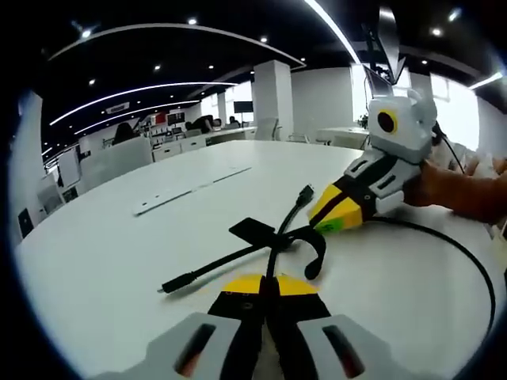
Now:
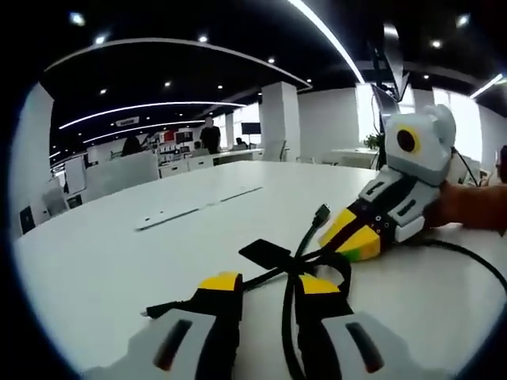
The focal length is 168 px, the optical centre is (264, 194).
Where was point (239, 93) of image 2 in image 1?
[231, 72]
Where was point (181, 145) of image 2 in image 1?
[172, 126]
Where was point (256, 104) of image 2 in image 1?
[248, 83]
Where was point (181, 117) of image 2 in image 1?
[172, 99]
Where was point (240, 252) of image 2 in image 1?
[230, 230]
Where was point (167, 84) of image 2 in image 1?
[157, 67]
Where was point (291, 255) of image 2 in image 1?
[275, 232]
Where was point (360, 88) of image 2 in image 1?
[355, 68]
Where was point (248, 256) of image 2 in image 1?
[237, 233]
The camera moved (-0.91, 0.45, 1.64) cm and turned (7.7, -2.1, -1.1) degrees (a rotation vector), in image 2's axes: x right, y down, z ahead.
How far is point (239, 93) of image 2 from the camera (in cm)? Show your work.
In image 1: (231, 72)
Lens distortion: too large to triangulate
Depth ~ 467.9 cm
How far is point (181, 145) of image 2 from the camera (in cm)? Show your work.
In image 1: (172, 126)
Lens distortion: too large to triangulate
Depth ~ 479.3 cm
